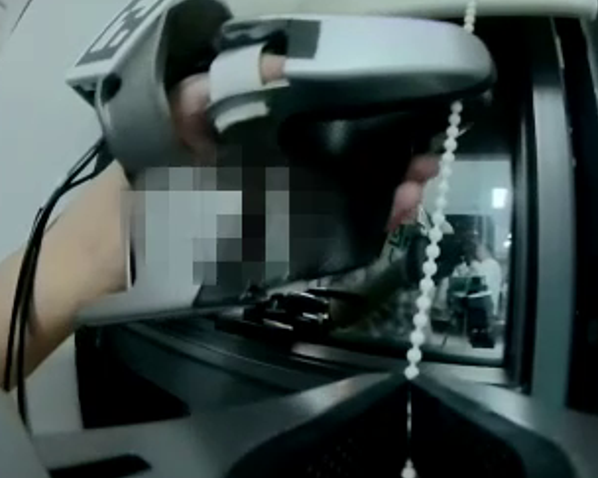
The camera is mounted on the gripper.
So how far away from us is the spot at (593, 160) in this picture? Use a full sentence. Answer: The spot at (593, 160) is at a depth of 15.2 cm.
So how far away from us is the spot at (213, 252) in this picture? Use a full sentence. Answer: The spot at (213, 252) is at a depth of 12.9 cm.
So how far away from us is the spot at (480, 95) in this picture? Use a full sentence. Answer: The spot at (480, 95) is at a depth of 10.2 cm.
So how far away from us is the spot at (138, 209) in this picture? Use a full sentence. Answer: The spot at (138, 209) is at a depth of 13.8 cm.
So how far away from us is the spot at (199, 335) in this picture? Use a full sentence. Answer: The spot at (199, 335) is at a depth of 40.4 cm.
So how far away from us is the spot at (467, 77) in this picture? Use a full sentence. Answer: The spot at (467, 77) is at a depth of 9.8 cm.
